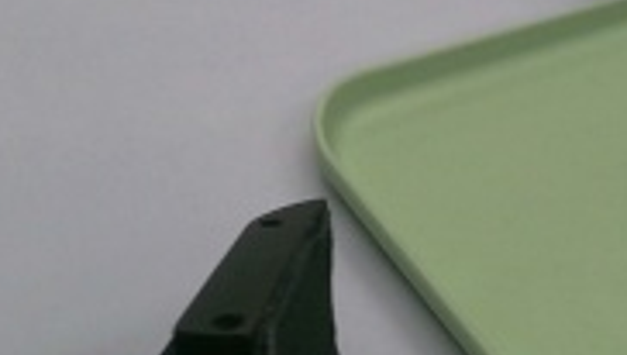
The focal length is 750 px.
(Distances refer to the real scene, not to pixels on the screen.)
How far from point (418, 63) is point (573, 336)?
114mm

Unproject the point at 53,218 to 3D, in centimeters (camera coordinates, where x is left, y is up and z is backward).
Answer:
(7.2, -1.2, -22.5)

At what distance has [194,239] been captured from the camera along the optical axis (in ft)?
0.72

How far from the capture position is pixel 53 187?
234 millimetres

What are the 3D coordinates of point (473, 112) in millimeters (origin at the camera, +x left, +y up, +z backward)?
(-57, 23, -261)

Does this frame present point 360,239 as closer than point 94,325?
No

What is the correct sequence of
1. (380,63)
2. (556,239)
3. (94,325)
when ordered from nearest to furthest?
(94,325)
(556,239)
(380,63)

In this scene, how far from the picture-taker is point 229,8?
30.5 centimetres

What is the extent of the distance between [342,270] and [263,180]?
0.04 meters

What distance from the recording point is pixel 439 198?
23.0 centimetres

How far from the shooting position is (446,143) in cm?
24.8

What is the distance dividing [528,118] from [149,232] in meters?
0.13

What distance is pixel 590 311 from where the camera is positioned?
0.20 metres

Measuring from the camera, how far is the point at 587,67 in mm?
286

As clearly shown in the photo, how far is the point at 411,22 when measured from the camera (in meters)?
0.31

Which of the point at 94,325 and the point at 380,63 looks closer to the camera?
the point at 94,325

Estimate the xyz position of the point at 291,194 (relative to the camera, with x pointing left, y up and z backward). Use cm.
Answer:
(0.6, -0.6, -23.4)

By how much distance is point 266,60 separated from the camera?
0.28 m

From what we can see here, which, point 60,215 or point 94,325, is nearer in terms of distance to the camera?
point 94,325

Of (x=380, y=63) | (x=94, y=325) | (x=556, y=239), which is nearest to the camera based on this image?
(x=94, y=325)

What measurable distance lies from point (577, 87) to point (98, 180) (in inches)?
6.72

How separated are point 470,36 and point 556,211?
4.00 inches

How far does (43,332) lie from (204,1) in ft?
0.51
